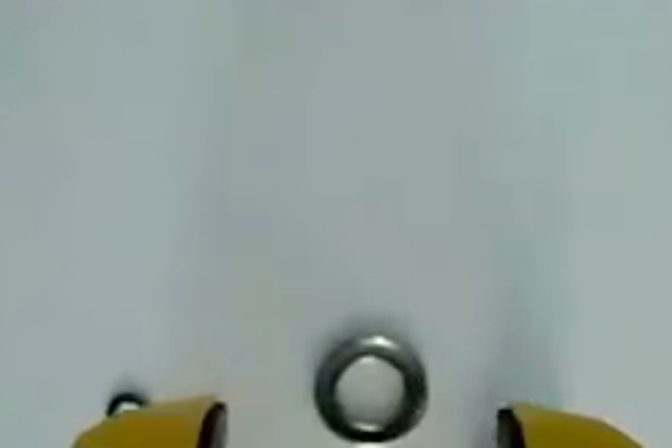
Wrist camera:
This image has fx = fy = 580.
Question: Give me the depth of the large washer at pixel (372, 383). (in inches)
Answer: 6.8 in

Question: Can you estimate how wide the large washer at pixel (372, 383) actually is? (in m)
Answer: 0.034 m

